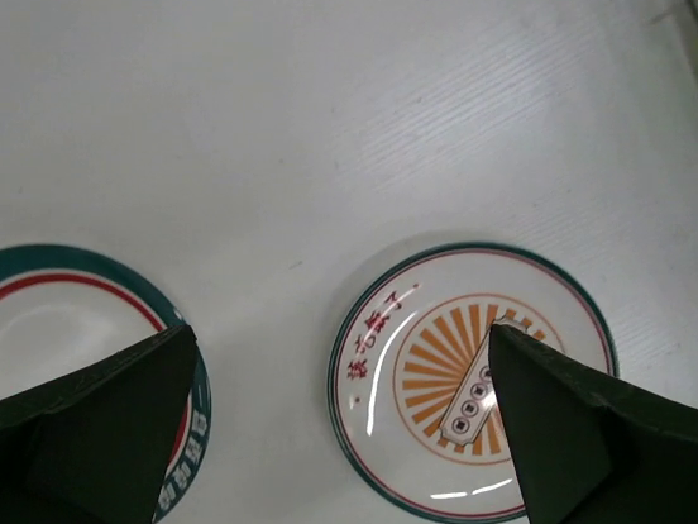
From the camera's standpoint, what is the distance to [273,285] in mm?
314

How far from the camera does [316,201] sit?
31.1 cm

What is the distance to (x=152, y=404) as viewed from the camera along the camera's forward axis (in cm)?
11.6

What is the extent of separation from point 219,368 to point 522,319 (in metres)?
0.20

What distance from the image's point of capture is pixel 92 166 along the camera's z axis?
0.31 m

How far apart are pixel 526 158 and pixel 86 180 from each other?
275 mm

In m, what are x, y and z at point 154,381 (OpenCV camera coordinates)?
(-0.047, 0.029, 0.118)

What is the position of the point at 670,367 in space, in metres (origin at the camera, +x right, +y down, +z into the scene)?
(0.209, 0.068, 0.312)

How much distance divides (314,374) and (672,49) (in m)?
0.30

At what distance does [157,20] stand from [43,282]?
0.18 m

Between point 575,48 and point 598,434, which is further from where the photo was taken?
point 575,48

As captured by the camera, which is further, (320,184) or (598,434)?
(320,184)

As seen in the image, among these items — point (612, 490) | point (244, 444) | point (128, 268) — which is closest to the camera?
point (612, 490)

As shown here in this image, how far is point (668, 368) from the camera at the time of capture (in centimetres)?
31.2

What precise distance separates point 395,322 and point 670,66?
0.23 metres

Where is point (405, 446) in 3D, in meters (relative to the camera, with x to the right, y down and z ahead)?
(0.037, 0.120, 0.318)

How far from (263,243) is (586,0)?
0.806 ft

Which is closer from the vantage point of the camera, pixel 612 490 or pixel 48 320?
pixel 612 490

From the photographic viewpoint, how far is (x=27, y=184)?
1.030 ft

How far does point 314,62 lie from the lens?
30.6 centimetres

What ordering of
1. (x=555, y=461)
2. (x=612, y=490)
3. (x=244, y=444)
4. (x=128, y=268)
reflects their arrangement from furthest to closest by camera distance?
(x=244, y=444)
(x=128, y=268)
(x=555, y=461)
(x=612, y=490)

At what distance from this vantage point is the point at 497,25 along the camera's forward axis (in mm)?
302

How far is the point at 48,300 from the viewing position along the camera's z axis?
31.2 centimetres
